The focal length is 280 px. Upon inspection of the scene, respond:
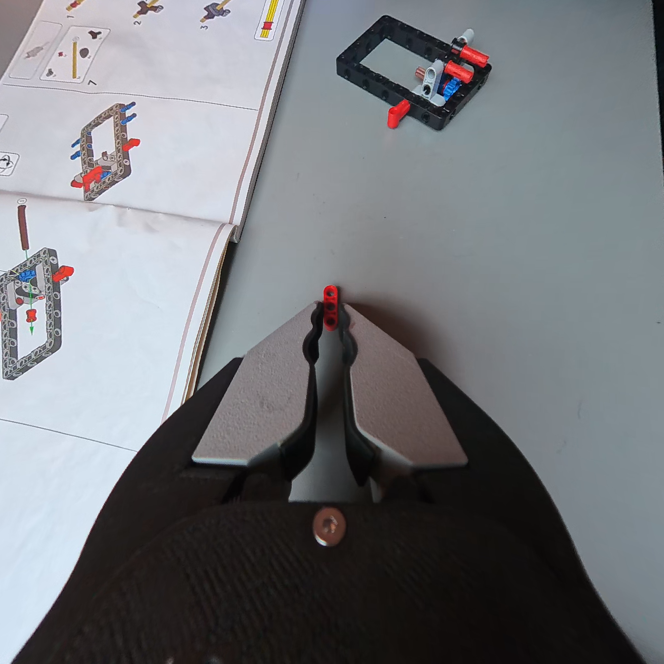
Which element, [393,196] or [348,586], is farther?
[393,196]

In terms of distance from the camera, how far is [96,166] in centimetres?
17.4

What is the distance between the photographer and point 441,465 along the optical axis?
0.064 m

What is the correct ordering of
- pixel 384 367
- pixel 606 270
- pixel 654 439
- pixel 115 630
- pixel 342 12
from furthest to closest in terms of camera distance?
pixel 342 12, pixel 606 270, pixel 654 439, pixel 384 367, pixel 115 630

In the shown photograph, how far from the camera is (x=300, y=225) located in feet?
0.551

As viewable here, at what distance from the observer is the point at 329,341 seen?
0.494ft

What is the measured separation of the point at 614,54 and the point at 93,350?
382 mm

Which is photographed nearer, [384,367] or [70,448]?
[384,367]

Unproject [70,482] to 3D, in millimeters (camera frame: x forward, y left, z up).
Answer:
(134, 126, -73)

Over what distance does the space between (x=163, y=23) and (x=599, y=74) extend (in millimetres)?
309

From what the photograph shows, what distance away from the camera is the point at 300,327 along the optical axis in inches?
4.35

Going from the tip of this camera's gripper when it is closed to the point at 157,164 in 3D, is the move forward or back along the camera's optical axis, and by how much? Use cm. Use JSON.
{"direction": "forward", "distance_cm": 2.1}

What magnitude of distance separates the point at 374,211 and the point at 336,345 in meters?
0.085

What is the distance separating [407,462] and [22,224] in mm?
230

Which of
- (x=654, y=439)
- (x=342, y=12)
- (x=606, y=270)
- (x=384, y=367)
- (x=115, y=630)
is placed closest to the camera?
(x=115, y=630)

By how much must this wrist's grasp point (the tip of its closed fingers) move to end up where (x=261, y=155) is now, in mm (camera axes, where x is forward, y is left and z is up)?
(26, 45, 98)

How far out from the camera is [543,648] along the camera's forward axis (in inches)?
1.49

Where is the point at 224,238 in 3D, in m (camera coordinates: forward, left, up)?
(0.152, 0.058, 0.051)

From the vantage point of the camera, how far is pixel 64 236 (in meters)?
0.157

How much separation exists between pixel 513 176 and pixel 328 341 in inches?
6.04

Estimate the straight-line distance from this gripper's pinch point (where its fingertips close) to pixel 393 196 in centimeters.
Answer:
8.0

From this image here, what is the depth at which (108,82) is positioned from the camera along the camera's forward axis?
19.0 cm

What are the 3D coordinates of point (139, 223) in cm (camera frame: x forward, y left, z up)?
(15.9, 11.0, 6.2)

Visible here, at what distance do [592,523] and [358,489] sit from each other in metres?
0.107

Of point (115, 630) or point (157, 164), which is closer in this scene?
point (115, 630)

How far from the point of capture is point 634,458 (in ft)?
0.437

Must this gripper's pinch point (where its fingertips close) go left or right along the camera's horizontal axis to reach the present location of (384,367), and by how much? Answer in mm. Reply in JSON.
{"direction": "right", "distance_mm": 18}
